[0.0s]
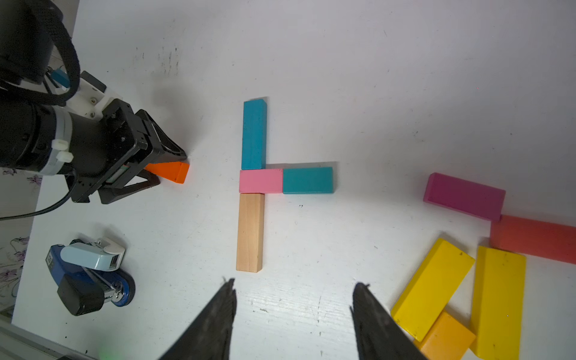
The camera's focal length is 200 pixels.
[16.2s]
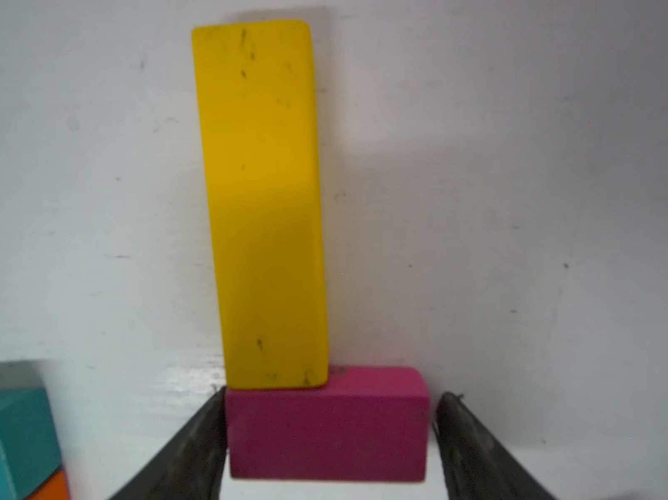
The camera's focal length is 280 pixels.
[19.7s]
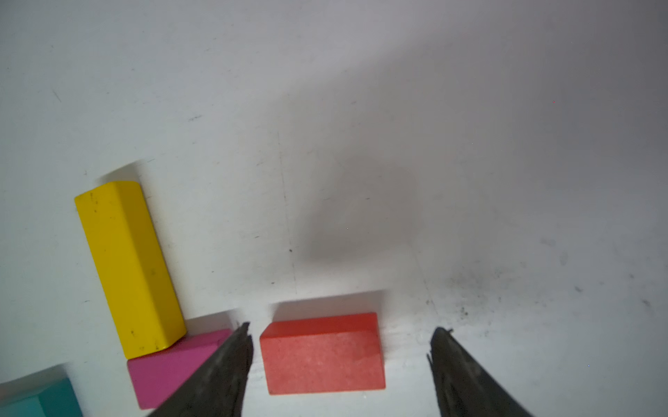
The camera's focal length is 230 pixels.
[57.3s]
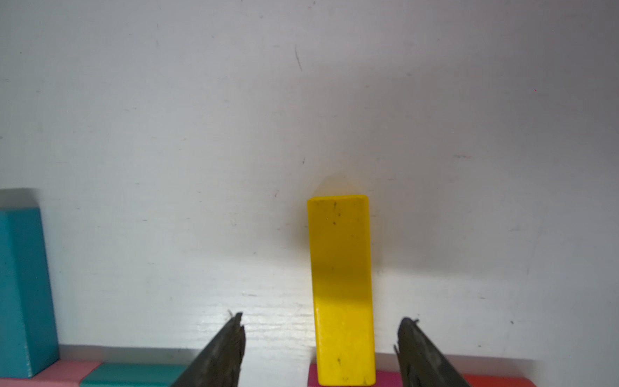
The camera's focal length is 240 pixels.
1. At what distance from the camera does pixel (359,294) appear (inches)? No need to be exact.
5 inches.
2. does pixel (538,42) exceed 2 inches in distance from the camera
Yes.
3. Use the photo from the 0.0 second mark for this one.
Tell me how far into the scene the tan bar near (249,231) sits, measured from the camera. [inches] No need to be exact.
Close to 10 inches.
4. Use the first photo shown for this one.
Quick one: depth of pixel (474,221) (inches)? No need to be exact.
8 inches or so.
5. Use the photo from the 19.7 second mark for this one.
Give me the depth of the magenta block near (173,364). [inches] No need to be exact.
Its depth is about 5 inches.
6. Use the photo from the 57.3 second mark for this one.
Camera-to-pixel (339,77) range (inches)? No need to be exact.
Looks like 5 inches.
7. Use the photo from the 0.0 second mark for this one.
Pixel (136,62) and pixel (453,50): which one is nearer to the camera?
The closer one is pixel (453,50).
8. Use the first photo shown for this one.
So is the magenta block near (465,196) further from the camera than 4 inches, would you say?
Yes.
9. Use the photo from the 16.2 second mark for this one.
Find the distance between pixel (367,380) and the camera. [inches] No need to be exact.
About 4 inches.
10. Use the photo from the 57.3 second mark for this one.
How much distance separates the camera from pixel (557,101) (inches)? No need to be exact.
Around 5 inches.
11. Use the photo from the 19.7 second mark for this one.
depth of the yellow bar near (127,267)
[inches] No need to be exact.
I'd say 5 inches.
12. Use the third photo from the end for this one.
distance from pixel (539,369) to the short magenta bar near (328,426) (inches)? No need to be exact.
My estimate is 3 inches.
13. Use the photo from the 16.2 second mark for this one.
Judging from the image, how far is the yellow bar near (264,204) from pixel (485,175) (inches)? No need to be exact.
I get 3 inches.
